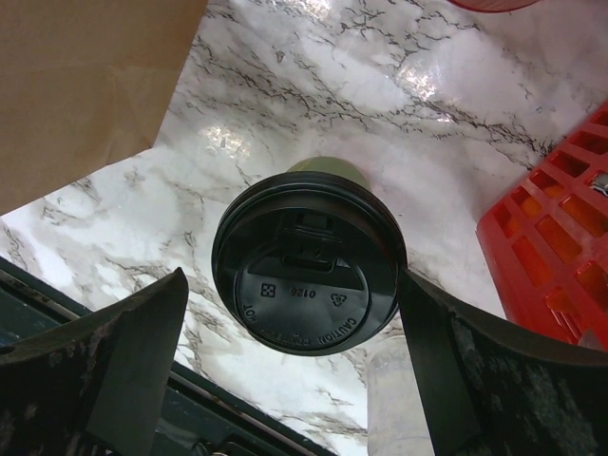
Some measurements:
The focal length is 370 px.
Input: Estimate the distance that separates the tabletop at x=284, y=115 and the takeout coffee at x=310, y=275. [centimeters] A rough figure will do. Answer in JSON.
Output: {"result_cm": 13}
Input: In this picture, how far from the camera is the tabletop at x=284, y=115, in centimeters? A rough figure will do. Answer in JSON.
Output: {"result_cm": 25}
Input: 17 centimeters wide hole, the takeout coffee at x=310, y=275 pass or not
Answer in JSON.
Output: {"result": true}
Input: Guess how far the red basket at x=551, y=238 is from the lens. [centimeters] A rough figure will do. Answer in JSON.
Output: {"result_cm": 17}
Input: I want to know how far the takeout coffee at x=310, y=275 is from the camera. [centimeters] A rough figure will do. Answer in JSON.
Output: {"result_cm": 16}
